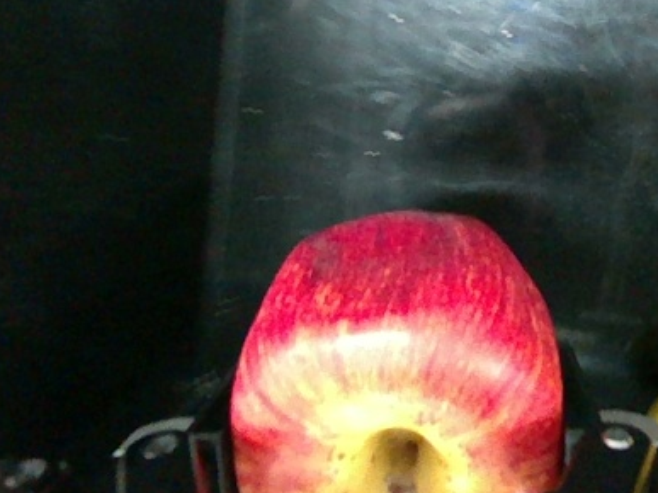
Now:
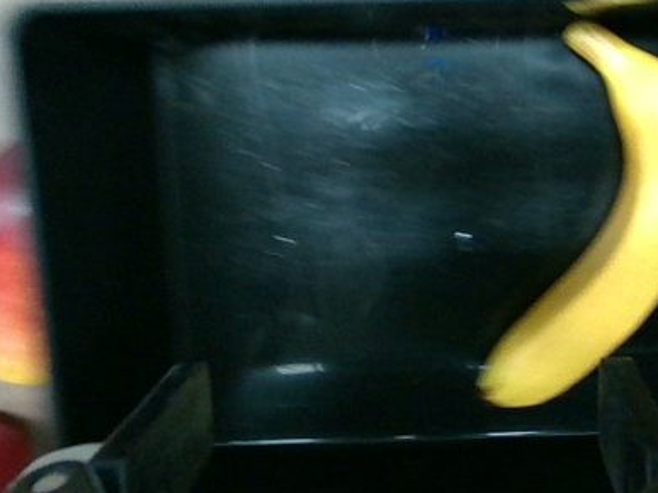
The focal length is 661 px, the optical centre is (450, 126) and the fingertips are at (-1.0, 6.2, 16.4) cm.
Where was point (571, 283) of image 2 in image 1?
out of view
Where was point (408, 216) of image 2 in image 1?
[595, 143]
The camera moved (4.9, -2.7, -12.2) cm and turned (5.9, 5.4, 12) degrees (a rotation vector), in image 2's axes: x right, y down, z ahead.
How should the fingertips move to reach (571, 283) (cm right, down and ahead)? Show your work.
Match in image 1: out of view, so can't triangulate
Estimated depth ≈ 32.9 cm
Right of the camera = (x − centre x) × depth / focal length = (571 − 450) × 32.9 / 661 = 6.0 cm
Down from the camera = (y − centre y) × depth / focal length = (283 − 126) × 32.9 / 661 = 7.8 cm
From the fingertips = (right, down, depth) − fingertips = (6.0, 7.8, 32.9) − (-1.0, 6.2, 16.4) = (7.0, 1.6, 16.5) cm
Between the fingers? no
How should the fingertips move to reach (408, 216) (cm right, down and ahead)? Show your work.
Match in image 1: (595, 143)
Lens distortion: small
With the camera's turn undone = (595, 143) rotated by (-5.9, -5.4, -12) degrees = (539, 186)
Shift in x = 539 − 408 = 131 px
Pixels from centre = 539 − 450 = 89 px
Depth = (focal length × move right − pixels from centre × move ahead) / shift = (661 × 4.9 − 89 × (-12.2)) / 131 = (3238.9 − (-1085.8)) / 131 = 4324.7 / 131 = 33.0 cm
Right of the camera = (x − centre x) × depth / focal length = (408 − 450) × 33.0 / 661 = -2.1 cm
Down from the camera = (y − centre y) × depth / focal length = (216 − 126) × 33.0 / 661 = 4.5 cm
From the fingertips = (right, down, depth) − fingertips = (-2.1, 4.5, 33.0) − (-1.0, 6.2, 16.4) = (-1.1, -1.7, 16.6) cm
Between the fingers? no
